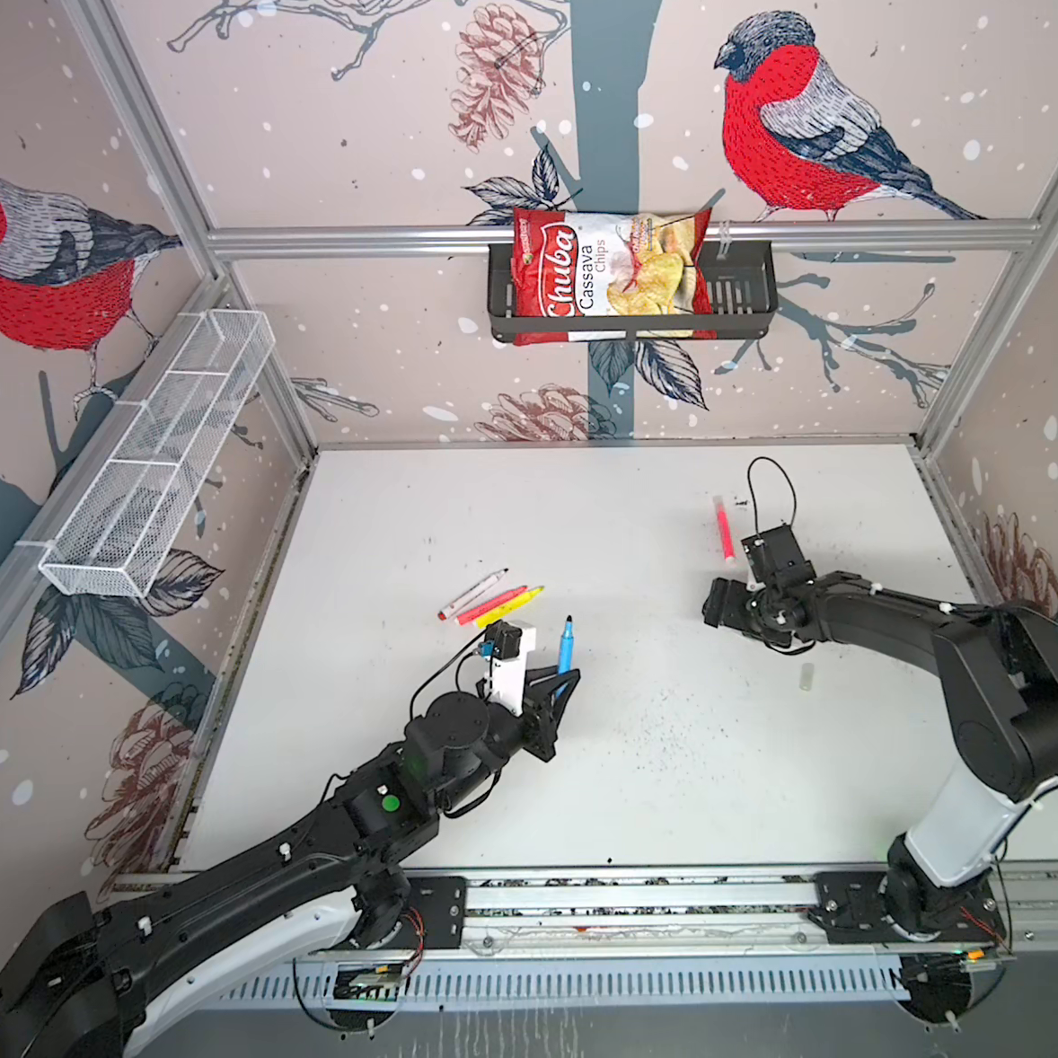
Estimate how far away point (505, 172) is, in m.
0.910
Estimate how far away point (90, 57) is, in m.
0.754
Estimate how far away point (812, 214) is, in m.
0.959
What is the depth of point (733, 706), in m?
0.921
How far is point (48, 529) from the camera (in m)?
0.654
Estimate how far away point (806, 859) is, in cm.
79.2
